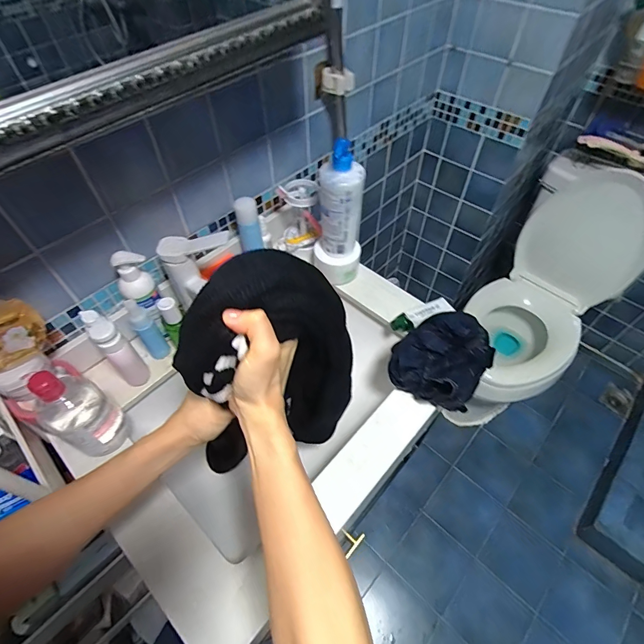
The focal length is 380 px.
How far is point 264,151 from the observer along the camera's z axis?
0.679 m

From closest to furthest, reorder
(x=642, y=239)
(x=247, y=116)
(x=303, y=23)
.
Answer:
1. (x=303, y=23)
2. (x=247, y=116)
3. (x=642, y=239)

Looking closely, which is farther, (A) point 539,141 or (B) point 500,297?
(B) point 500,297

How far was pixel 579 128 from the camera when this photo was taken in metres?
1.214

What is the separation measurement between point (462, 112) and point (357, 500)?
988mm

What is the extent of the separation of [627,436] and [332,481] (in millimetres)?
1424

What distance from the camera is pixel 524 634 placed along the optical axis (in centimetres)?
107.1

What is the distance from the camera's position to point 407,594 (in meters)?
1.133

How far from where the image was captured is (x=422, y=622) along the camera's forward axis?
1.086m

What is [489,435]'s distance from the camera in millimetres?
1419

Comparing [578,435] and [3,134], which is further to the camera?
[578,435]

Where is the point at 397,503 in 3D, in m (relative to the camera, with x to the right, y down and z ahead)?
(0.257, 0.615, 1.273)

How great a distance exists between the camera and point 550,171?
1.186m

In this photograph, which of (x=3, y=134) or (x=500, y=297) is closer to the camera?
(x=3, y=134)

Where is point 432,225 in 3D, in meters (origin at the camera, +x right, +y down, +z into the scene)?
(0.377, -0.331, 1.286)

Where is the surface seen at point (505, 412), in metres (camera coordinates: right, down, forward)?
(0.717, 0.353, 1.472)

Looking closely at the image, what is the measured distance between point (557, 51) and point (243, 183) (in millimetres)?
730

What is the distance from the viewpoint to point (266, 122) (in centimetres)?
64.9

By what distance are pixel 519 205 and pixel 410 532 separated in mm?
1208

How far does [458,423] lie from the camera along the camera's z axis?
142.9cm

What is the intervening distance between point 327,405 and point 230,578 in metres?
0.237

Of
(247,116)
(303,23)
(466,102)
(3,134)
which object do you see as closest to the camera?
(3,134)

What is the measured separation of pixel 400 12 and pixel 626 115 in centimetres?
86.6
